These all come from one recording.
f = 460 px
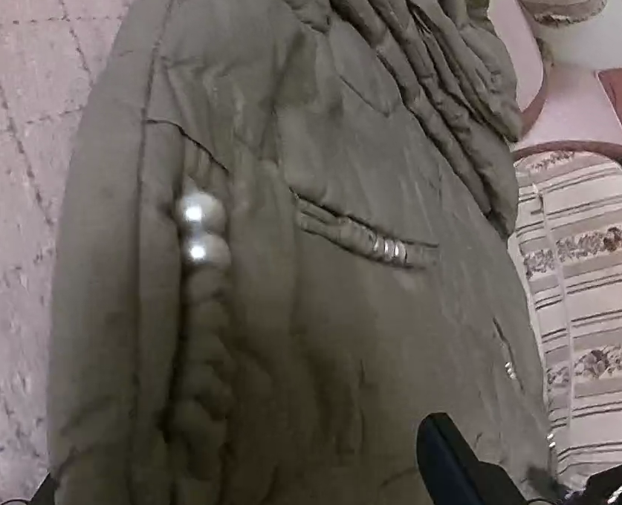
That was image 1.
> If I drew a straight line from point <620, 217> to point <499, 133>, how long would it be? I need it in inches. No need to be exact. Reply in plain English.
The distance is about 25 inches.
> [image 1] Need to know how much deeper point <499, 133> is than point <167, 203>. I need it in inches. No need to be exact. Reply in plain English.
Point <499, 133> sits 14 inches further back.
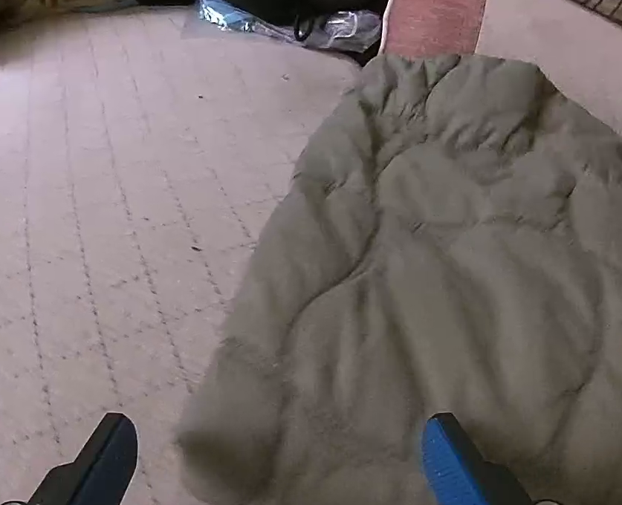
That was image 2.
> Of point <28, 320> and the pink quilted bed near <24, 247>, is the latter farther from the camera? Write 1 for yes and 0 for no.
1
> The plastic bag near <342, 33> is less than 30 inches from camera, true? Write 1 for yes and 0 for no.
1
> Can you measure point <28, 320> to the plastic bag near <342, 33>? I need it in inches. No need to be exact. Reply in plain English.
I'd say 19 inches.
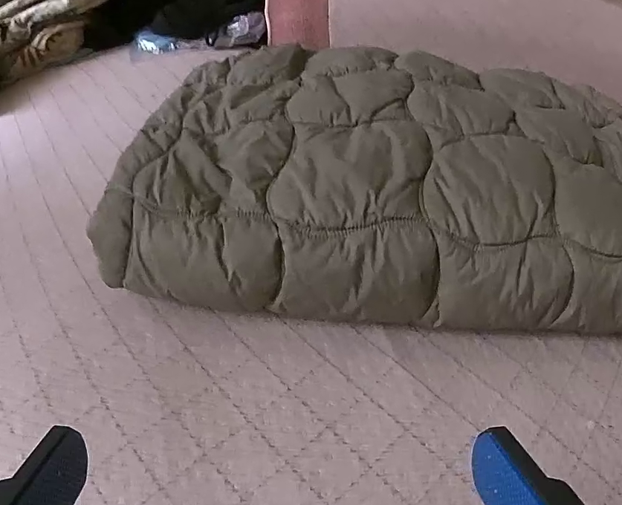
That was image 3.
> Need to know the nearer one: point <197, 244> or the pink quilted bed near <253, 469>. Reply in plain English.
It's the pink quilted bed near <253, 469>.
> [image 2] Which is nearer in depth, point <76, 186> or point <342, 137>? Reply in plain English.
Point <342, 137> is the nearer one.
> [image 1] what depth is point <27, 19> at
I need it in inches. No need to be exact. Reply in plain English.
Looks like 4 inches.
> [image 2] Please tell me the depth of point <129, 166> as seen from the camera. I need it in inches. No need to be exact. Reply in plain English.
13 inches.
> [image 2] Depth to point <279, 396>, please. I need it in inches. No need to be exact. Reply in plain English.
6 inches from the camera.
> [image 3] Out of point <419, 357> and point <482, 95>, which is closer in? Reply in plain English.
Point <419, 357> sits closer.
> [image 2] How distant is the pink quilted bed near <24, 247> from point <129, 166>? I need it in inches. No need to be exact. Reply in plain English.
Somewhere around 4 inches.
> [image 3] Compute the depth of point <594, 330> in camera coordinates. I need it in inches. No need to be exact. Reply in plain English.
It's about 12 inches away.
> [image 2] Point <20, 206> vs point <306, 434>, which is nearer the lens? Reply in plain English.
Point <306, 434> is the nearer one.
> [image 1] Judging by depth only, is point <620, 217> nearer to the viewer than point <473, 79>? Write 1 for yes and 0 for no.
0
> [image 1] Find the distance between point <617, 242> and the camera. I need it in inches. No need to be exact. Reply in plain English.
32 inches or so.
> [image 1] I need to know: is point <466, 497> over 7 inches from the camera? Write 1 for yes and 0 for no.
0
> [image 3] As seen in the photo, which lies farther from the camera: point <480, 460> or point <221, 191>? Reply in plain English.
The more distant is point <221, 191>.
